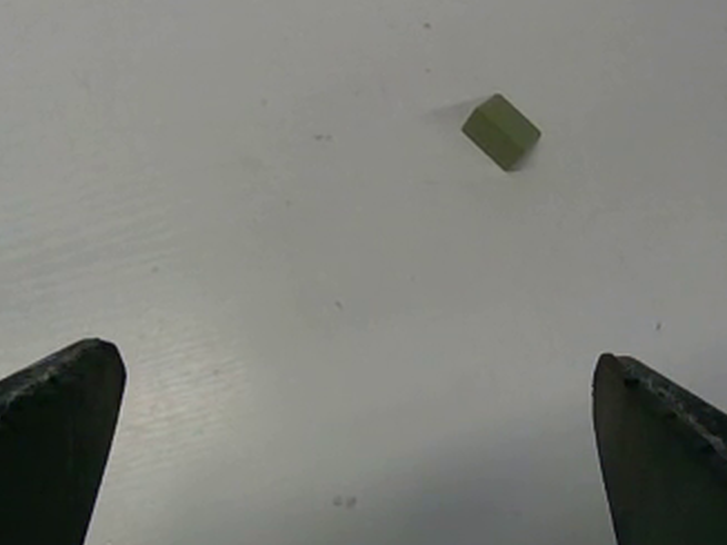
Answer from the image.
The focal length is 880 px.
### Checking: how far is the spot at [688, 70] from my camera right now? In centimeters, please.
43.1 cm.

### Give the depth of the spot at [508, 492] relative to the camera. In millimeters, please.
373 mm.

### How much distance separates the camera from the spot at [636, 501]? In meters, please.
0.123 m.

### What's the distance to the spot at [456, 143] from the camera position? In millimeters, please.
404 mm.

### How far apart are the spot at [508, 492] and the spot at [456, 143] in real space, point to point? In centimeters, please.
15.8 cm.

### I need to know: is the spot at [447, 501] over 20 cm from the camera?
Yes.

